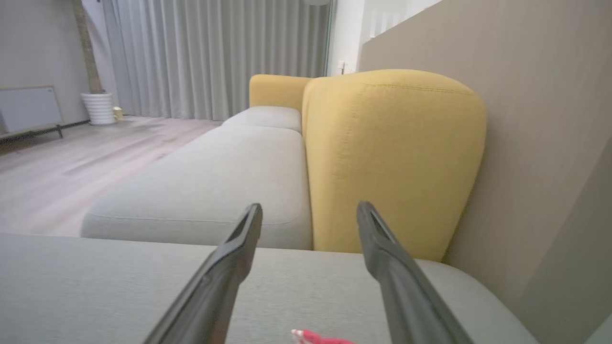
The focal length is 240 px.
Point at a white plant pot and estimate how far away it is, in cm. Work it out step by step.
Pixel: (98, 102)
Opposite edges: (87, 110), (112, 106)
Size in pixels = √((112 − 87)² + (110 − 106)²) = 25 px
True size ≈ 28.0 cm
Depth = focal length × true size ÷ size in pixels = 240 × 28.0 ÷ 25 = 268.8 cm
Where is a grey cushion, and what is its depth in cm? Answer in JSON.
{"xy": [179, 203], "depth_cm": 56.9}
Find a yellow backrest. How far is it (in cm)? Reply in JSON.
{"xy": [394, 124], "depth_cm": 41.1}
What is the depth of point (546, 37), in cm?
34.0
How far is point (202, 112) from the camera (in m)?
3.535
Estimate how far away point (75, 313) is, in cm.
26.1
